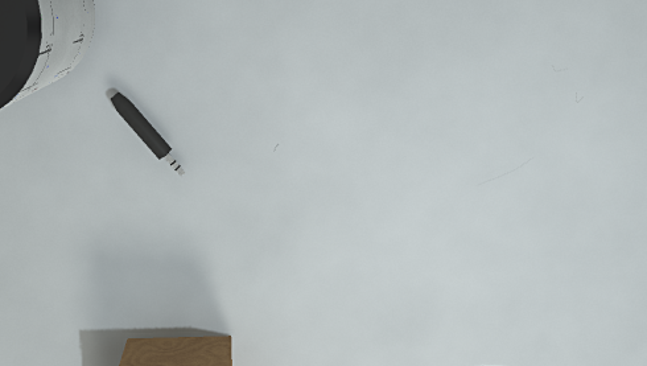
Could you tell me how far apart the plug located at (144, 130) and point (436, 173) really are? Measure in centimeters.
Roughly 15.3 cm

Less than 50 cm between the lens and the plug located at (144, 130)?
Yes

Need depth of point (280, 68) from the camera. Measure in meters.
Roughly 0.372 m

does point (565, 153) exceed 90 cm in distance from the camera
No

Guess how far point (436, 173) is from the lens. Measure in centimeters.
Roughly 39.6 cm

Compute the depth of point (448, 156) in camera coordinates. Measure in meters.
Roughly 0.394 m

